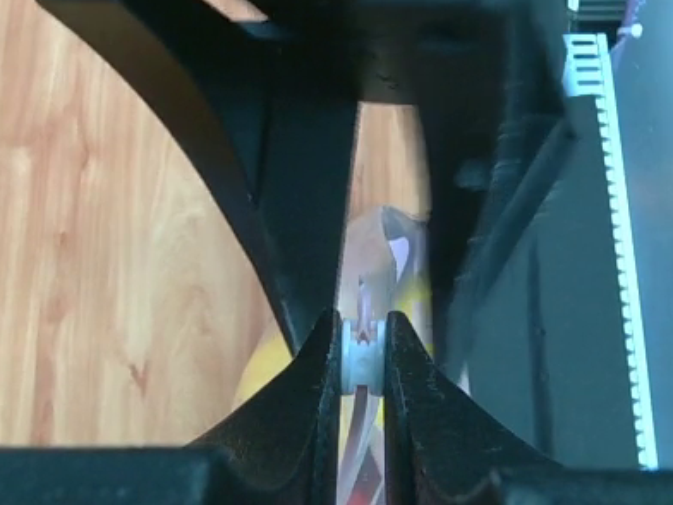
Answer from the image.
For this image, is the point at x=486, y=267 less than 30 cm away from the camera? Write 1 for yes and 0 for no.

1

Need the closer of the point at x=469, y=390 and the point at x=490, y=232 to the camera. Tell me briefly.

I'd say the point at x=490, y=232.

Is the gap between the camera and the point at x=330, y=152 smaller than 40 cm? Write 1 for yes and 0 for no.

1

